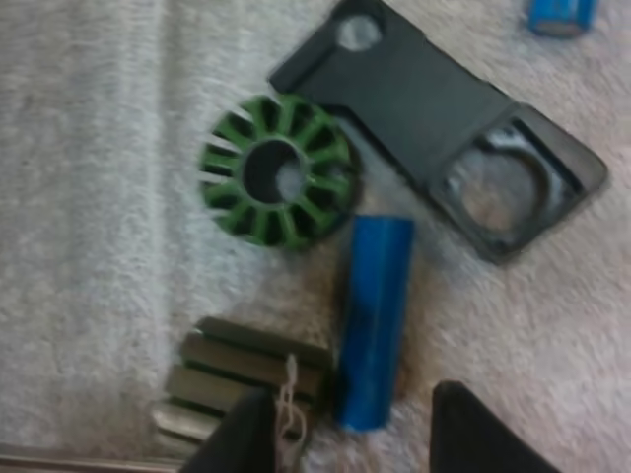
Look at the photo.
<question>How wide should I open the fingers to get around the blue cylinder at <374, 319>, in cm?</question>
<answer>The blue cylinder at <374, 319>: about 1.6 centimetres.</answer>
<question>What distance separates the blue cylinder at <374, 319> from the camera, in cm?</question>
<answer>Maybe 16.8 centimetres.</answer>
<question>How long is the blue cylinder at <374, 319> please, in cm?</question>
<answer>Roughly 6.2 centimetres at its longest.</answer>
